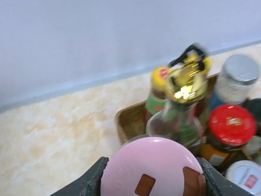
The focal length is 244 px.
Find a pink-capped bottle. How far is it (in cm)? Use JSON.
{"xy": [150, 185], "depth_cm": 10.5}
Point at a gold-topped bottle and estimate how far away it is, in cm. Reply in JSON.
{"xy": [187, 81], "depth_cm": 20.5}
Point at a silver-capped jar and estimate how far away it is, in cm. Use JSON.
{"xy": [240, 69], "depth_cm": 37.6}
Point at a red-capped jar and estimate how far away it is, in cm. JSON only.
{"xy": [232, 123], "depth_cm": 34.2}
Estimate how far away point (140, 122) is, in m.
0.496
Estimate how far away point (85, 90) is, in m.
0.537
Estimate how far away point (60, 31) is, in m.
0.427
